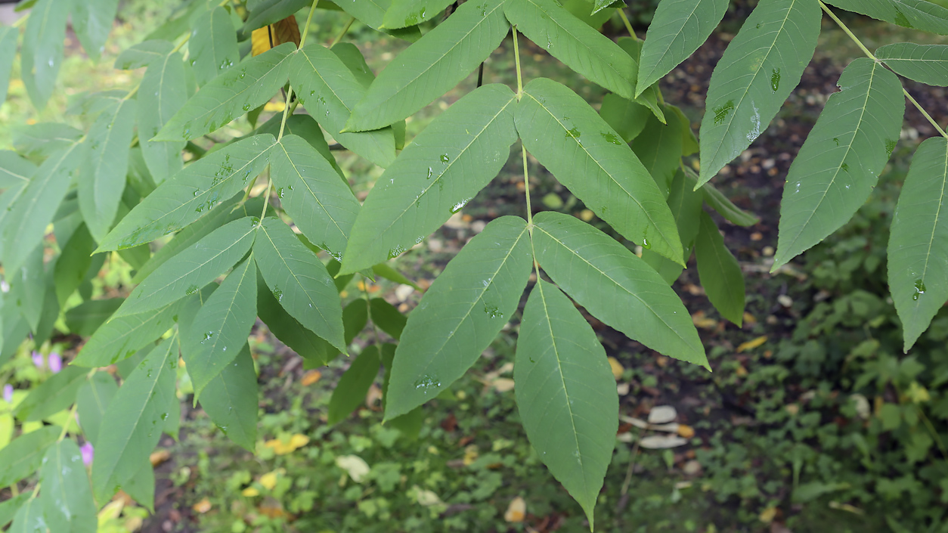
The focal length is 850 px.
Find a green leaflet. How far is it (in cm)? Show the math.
Position in the image: (568, 392)
Opposite edges: (541, 281), (589, 525)
Size in the image = sqrt((589 - 541)**2 + (525 - 281)**2) = 249 px
Real size ~ 10.5 cm
Depth = focal length * real size / size in the image = 850 * 10.5 / 249 = 35.8 cm
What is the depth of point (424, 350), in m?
0.372
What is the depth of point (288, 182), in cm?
42.5
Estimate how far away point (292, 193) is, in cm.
42.1
